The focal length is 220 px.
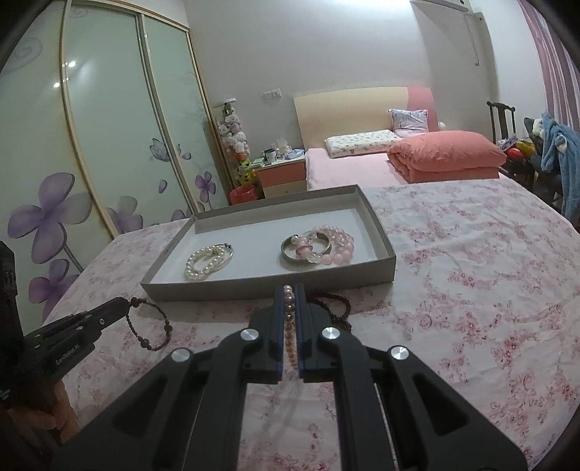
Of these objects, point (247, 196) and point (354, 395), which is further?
point (247, 196)

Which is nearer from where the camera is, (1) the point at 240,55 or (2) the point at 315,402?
(2) the point at 315,402

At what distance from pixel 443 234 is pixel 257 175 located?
6.509ft

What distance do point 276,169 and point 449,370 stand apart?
202.0 centimetres

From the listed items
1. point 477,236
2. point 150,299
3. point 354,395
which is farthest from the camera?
point 150,299

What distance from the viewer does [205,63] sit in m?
1.710

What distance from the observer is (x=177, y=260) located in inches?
13.91

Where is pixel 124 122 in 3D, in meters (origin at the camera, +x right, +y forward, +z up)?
(-1.000, 0.941, 0.691)

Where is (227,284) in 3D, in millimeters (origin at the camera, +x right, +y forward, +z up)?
(-67, 232, -52)

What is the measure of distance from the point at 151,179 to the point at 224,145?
1025 mm

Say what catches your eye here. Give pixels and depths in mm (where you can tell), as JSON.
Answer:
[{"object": "pinkish pearl strand", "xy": [289, 326]}, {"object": "dark bead bracelet", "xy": [149, 326]}, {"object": "flowered wardrobe", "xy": [91, 145]}, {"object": "coral quilt", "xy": [446, 152], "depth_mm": 908}]

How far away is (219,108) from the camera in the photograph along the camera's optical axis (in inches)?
75.87

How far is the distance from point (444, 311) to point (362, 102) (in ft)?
7.288

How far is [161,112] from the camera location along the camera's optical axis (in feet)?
4.074

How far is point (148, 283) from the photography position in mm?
254

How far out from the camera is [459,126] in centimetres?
177.5

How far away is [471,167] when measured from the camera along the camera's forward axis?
884 mm

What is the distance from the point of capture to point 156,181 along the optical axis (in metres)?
1.273
